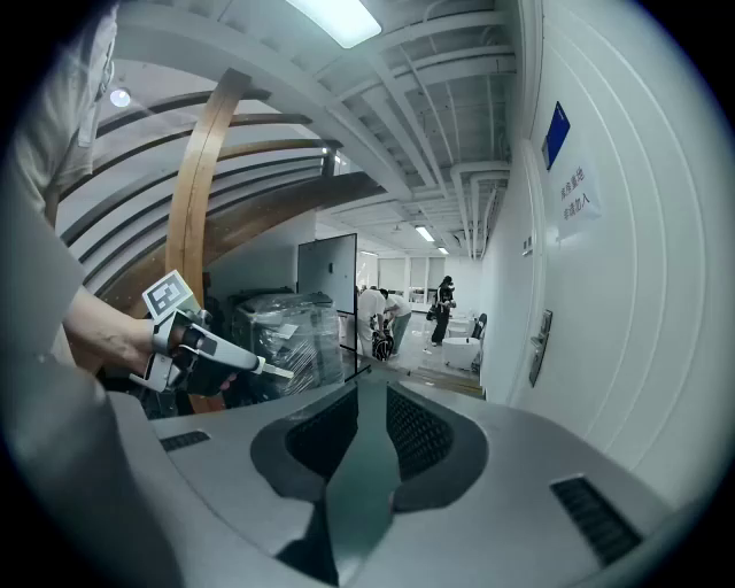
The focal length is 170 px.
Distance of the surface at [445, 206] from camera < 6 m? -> yes
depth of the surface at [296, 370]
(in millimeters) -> 1107
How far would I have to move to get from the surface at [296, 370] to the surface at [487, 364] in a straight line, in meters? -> 2.311
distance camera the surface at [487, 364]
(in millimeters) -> 1996
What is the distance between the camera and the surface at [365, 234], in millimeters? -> 4472
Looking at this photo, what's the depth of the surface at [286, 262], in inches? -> 94.6
